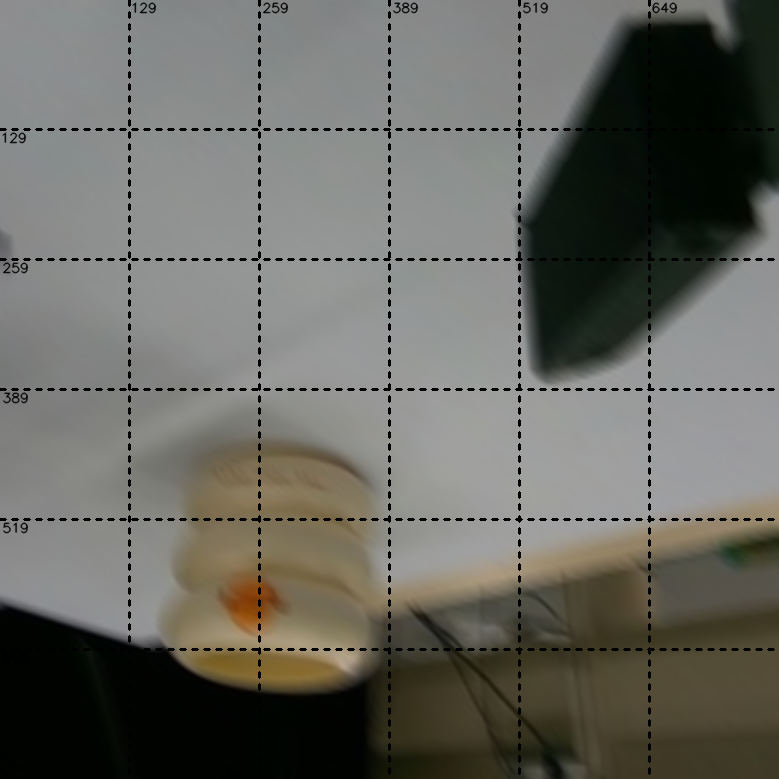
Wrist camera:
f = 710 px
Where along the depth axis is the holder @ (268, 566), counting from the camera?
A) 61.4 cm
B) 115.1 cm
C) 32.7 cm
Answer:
C
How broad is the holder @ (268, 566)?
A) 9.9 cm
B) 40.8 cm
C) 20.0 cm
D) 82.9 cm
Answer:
A
